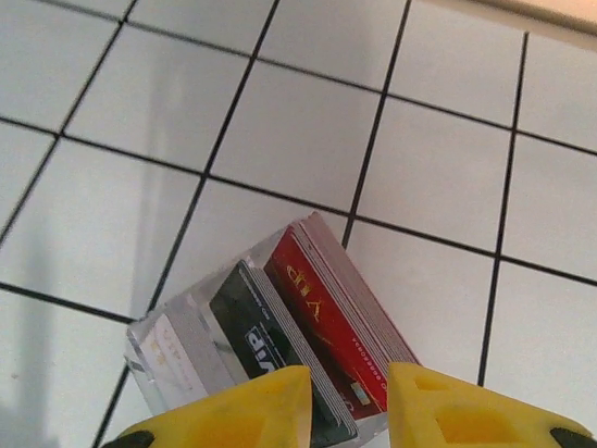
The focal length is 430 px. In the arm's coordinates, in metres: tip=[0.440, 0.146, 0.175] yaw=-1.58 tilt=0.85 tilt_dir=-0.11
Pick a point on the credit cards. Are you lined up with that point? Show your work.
Credit cards: pixel (328, 322)
Where the gripper would land if it went straight down: (320, 394)
Offset right in the image ~ 0.003 m
Offset up in the image ~ 0.029 m
Image right, in the arm's axes = (cos(yaw), sin(yaw)) = (cos(-1.58), sin(-1.58)) = (-0.009, -1.000)
Image up, in the arm's axes = (-sin(yaw), cos(yaw)) = (1.000, -0.009)
Move = offset right * image right + offset up * image up = 0.003 * (-0.009, -1.000) + 0.029 * (1.000, -0.009) = (0.029, -0.003) m
Target = tip + move = (0.440, 0.146) + (0.029, -0.003) = (0.469, 0.143) m
Length of the move = sqrt(0.029**2 + (-0.003)**2) = 0.029 m
Lined up (within 0.02 m)? 0.029 >= 0.02, so no
